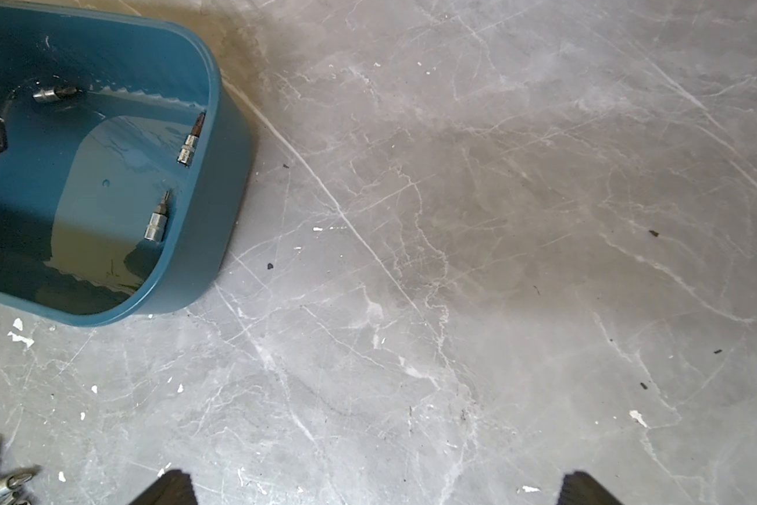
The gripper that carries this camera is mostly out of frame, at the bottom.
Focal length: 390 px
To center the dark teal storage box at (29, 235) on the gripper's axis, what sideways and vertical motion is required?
It's 25.8 centimetres to the left and 2.5 centimetres down in the gripper's frame.
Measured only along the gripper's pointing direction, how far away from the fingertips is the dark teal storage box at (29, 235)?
21.1 centimetres ahead.
